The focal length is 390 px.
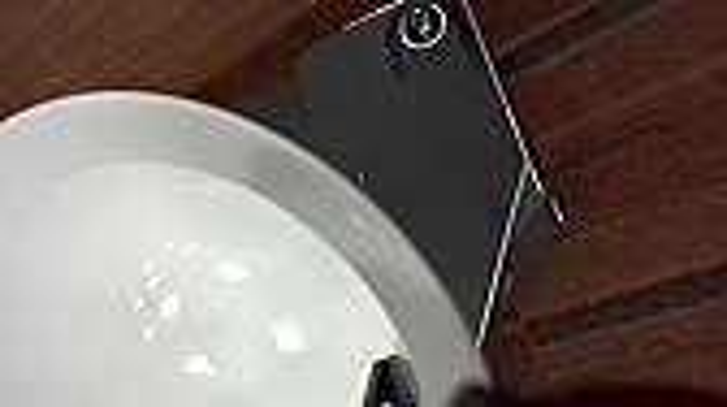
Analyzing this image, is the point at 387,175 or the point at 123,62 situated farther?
the point at 123,62

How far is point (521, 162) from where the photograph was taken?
1.262 feet

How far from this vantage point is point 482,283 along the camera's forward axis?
378 mm

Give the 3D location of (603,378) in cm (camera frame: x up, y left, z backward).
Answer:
(-27.4, -37.5, -60.8)

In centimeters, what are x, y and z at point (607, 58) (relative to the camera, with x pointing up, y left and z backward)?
(22.8, -38.5, -61.3)

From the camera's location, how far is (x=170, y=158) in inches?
5.81

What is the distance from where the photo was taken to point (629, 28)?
603mm

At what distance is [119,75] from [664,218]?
3.992 feet

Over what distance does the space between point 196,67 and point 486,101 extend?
0.758m

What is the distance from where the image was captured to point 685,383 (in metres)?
0.569

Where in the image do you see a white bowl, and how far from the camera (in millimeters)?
(183, 283), 172 millimeters

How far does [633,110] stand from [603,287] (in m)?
0.278

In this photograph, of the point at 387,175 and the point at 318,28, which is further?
the point at 318,28

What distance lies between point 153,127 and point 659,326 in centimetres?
71.4

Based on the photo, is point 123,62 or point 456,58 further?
point 123,62

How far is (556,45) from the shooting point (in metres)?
0.639

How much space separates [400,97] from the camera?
0.442 m

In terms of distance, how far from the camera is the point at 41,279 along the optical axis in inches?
6.38
